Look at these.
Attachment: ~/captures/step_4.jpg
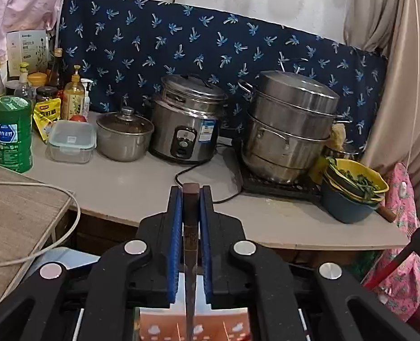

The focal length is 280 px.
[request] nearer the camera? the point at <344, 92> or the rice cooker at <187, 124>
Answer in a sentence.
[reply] The rice cooker at <187, 124> is closer.
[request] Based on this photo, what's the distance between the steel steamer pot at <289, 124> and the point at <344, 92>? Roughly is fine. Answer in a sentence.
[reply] It comes to 50 centimeters.
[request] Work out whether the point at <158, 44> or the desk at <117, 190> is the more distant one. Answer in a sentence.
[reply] The point at <158, 44> lies farther out.
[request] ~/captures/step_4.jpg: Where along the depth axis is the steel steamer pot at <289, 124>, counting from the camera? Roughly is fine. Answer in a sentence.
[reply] It's roughly 77 centimeters from the lens.
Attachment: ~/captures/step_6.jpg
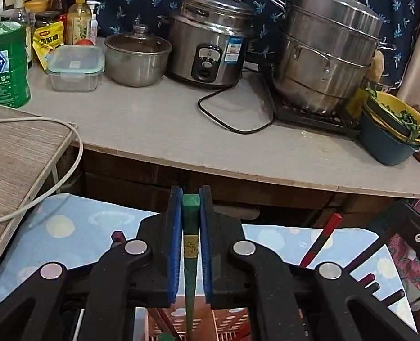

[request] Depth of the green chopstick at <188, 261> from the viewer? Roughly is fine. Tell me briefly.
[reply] Looks like 12 centimeters.
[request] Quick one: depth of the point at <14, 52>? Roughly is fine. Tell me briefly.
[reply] Somewhere near 43 centimeters.
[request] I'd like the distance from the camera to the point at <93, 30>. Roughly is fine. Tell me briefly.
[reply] 78 centimeters, roughly.
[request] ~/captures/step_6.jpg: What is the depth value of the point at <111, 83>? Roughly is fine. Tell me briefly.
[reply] Close to 69 centimeters.
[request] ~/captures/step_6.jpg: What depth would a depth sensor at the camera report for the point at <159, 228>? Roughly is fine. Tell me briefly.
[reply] About 10 centimeters.
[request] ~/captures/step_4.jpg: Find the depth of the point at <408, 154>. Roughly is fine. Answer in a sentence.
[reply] I'd say 108 centimeters.
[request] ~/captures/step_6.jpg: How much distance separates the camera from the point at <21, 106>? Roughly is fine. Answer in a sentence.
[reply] Its depth is about 52 centimeters.
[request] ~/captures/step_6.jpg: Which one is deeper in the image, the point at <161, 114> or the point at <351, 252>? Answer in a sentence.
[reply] That's the point at <161, 114>.
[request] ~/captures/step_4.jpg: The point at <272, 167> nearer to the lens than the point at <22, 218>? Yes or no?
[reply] No.
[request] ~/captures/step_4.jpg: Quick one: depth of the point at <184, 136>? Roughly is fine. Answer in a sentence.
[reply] It's about 86 centimeters away.
